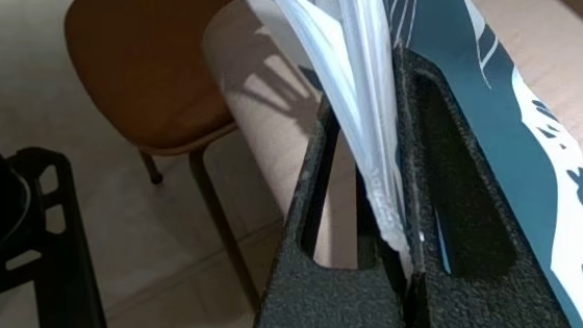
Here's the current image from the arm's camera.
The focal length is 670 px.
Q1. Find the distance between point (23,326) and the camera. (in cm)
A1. 57.5 cm

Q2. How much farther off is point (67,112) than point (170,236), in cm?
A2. 29.4 cm

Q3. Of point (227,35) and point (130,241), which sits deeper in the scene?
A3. Point (130,241)

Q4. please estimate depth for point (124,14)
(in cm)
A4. 99.5 cm

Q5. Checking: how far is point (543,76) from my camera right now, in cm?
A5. 37.9 cm

